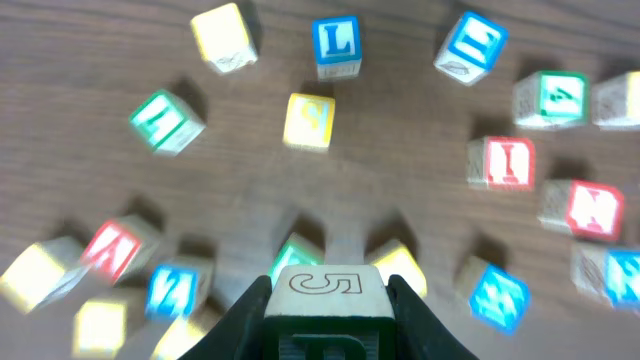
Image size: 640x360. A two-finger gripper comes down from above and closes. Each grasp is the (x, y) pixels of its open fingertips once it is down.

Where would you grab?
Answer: [[555, 243], [557, 165]]

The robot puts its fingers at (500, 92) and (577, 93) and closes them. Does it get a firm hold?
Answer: Yes

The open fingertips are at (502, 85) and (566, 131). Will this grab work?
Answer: Yes

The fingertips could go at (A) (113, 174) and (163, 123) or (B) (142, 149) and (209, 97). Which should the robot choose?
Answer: B

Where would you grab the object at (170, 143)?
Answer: [[149, 148], [202, 100]]

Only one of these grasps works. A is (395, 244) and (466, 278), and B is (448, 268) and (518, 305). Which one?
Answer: B

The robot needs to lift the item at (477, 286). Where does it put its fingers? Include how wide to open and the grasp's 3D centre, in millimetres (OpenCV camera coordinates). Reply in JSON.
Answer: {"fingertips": [[425, 293], [539, 280]], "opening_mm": 82, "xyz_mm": [115, 77, 232]}

